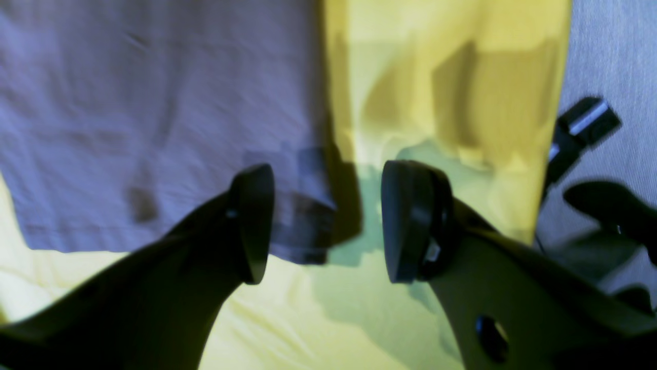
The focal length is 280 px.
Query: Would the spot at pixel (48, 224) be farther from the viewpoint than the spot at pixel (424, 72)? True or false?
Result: true
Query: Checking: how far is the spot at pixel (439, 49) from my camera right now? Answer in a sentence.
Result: The camera is 116 mm from the spot at pixel (439, 49).
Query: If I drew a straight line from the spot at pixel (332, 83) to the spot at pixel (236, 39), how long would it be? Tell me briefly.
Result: roughly 50 mm
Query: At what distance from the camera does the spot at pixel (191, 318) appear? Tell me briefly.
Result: Estimated at 70 mm.
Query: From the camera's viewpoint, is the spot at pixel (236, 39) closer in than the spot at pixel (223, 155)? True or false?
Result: true
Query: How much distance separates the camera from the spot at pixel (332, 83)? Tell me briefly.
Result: Roughly 131 mm from the viewpoint.
